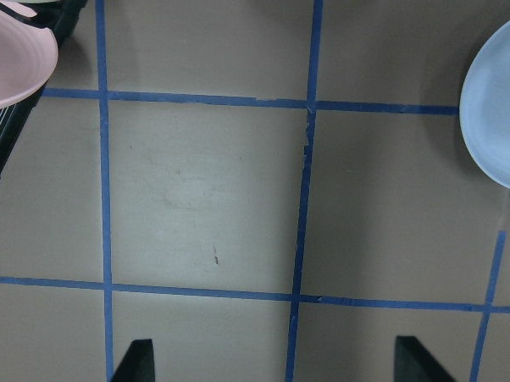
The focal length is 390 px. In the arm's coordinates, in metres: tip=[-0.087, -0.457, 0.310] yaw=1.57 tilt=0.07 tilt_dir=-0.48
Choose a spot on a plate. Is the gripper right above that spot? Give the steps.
Plate: at (12, 54)
Where the gripper would land: (261, 205)
Error right in the picture: about -0.256 m
Error up in the picture: about 0.173 m
Picture right, in the arm's axes = (cos(yaw), sin(yaw)) = (cos(1.57), sin(1.57)) = (0.001, 1.000)
Picture up, in the arm's axes = (-sin(yaw), cos(yaw)) = (-1.000, 0.001)
Move = error right * picture right + error up * picture up = -0.256 * (0.001, 1.000) + 0.173 * (-1.000, 0.001) = (-0.173, -0.256) m
New position = tip + move = (-0.087, -0.457) + (-0.173, -0.256) = (-0.260, -0.713) m
Distance to move = sqrt((-0.173)^2 + (-0.256)^2) = 0.309 m
Lined up (within 0.02 m)? 0.309 >= 0.02, so no
